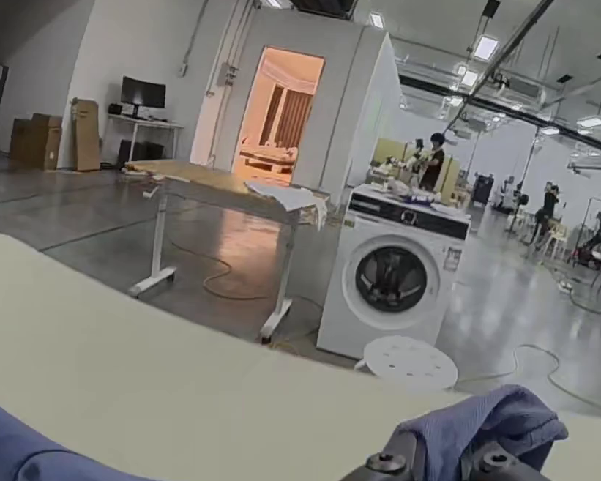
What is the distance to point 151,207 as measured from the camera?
14.106ft

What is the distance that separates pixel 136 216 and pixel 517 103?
7101 millimetres

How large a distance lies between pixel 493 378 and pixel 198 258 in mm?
2232

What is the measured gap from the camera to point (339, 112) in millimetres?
6688

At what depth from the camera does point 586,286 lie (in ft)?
16.590

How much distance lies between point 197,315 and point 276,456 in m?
1.741

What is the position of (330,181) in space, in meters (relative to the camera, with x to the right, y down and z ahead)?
(0.474, -0.975, 6.894)

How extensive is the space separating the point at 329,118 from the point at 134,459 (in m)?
6.666

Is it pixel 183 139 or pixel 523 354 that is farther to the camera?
pixel 183 139

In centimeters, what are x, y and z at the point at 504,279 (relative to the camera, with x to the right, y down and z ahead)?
(241.7, 47.1, 454.5)

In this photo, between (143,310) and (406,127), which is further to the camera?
(406,127)

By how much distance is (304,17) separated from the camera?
655.9 cm

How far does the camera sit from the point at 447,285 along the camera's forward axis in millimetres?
1891

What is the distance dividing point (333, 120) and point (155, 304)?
17.007 ft

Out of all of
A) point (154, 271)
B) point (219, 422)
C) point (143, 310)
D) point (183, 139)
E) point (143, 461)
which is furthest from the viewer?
point (183, 139)

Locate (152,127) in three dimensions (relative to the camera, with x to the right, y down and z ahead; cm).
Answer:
(-241.5, -172.1, 634.2)

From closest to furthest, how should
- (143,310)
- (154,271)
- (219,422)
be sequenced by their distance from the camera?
(219,422), (143,310), (154,271)

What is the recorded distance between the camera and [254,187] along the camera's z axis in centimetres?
202.6

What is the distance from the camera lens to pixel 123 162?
5.791 metres

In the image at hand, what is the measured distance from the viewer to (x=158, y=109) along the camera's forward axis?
6272 mm

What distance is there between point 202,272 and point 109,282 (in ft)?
2.294

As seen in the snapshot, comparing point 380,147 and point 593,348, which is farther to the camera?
point 380,147

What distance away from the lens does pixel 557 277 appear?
532.6cm
